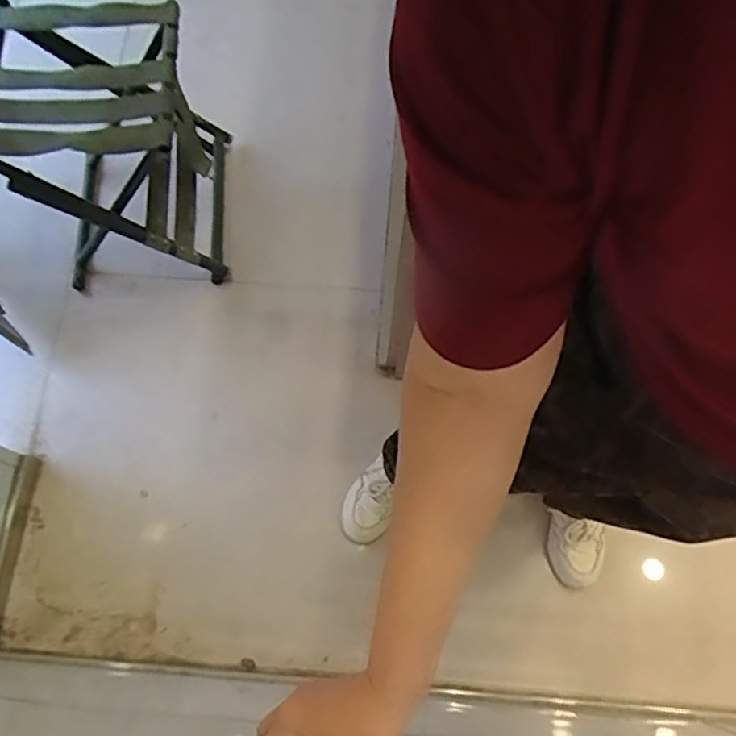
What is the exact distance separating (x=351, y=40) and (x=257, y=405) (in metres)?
0.741

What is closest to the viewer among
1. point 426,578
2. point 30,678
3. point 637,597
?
point 426,578

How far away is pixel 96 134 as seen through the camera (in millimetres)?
991

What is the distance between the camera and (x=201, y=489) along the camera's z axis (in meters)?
1.128

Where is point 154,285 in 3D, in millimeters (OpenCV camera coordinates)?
(-406, -155, 1183)

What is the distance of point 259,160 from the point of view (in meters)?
1.429

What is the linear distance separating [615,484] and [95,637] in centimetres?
90.1

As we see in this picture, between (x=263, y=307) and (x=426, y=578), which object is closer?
(x=426, y=578)

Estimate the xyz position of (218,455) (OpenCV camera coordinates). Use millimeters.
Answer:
(-277, 162, 1143)

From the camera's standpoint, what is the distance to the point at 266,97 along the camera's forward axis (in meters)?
1.493

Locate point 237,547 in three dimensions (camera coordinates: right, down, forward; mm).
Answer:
(-237, 326, 1106)

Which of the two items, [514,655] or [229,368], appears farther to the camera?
[229,368]

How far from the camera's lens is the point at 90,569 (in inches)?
42.30

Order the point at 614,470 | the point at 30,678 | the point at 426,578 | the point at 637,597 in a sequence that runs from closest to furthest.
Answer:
the point at 426,578
the point at 614,470
the point at 30,678
the point at 637,597

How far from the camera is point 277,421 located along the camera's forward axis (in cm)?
117.4

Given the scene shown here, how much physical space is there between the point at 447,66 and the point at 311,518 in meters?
1.004

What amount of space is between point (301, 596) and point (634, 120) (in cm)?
102.6

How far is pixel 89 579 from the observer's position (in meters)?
1.066

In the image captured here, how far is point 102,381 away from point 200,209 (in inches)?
14.80

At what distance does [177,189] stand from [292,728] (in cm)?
103.5

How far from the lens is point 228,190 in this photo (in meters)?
1.253

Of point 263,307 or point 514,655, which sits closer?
point 514,655

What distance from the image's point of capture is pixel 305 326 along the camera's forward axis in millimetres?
1213
